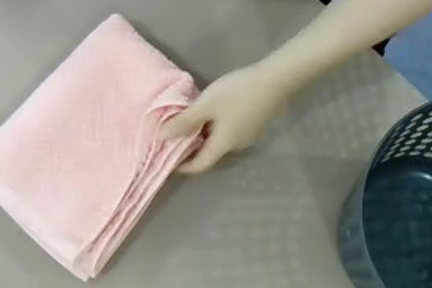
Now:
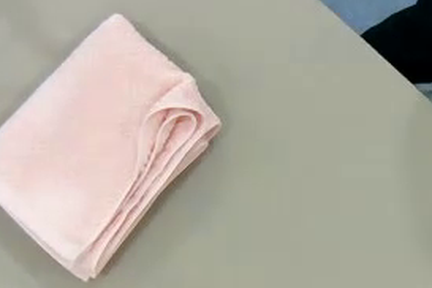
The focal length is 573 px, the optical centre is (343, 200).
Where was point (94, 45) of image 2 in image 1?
[93, 45]
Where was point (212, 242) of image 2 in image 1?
[211, 242]
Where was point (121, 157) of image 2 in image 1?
[120, 157]
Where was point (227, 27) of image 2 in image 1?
[225, 27]
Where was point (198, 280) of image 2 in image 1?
[197, 280]
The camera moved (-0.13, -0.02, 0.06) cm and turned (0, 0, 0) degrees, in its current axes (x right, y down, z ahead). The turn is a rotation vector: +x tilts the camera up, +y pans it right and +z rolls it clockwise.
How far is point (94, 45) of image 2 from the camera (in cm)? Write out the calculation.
In image 1: (93, 45)
Lens distortion: too large to triangulate
Depth by eye: about 62.6 cm
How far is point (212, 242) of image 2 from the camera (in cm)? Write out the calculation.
In image 1: (211, 242)
Lens distortion: small
Without the rotation = (211, 242) rotated by (0, 0, 0) degrees = (211, 242)
Shift in x = 211 - 212 = -1 px, too small to triangulate
Depth by eye: about 67.7 cm
